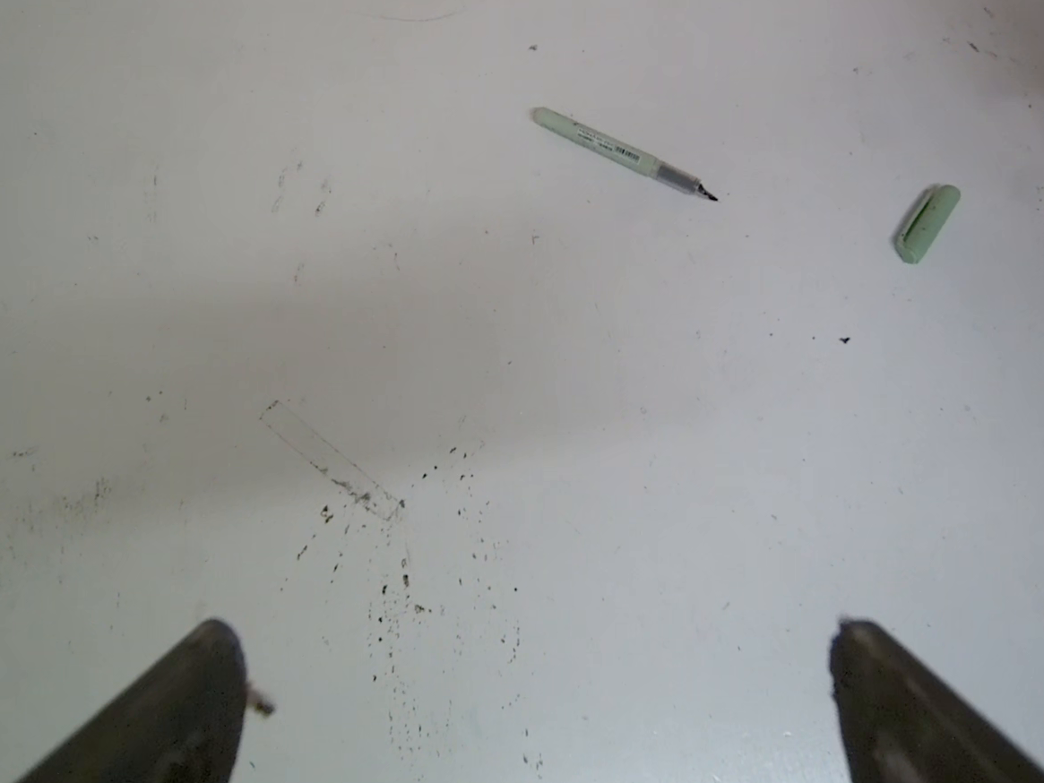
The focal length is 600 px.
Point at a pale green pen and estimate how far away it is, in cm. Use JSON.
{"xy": [552, 120], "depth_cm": 37.3}
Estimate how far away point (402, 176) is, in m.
0.358
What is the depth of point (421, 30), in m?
0.398
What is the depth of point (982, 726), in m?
0.072
